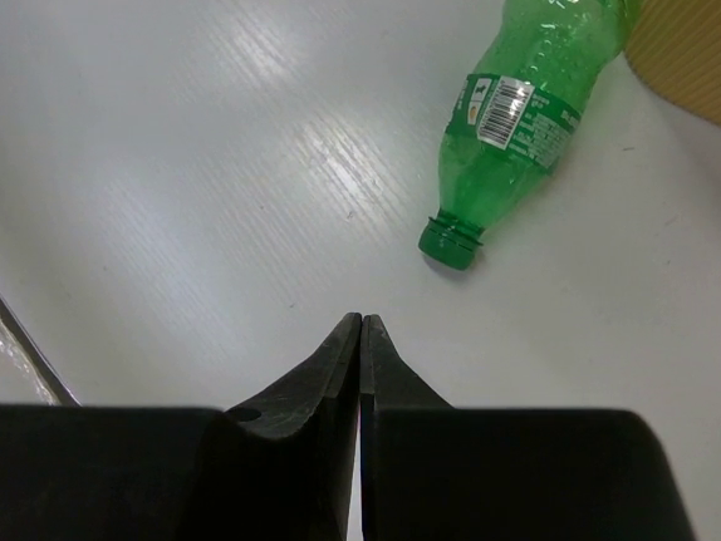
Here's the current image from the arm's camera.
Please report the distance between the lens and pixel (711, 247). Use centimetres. approximately 26.0cm
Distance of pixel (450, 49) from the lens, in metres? approximately 0.279m
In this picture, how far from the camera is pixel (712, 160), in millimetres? approximately 262mm
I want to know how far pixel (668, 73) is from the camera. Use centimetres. approximately 24.7cm
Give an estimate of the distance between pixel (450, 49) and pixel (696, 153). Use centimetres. approximately 15.0cm
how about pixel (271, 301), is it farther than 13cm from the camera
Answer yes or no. yes
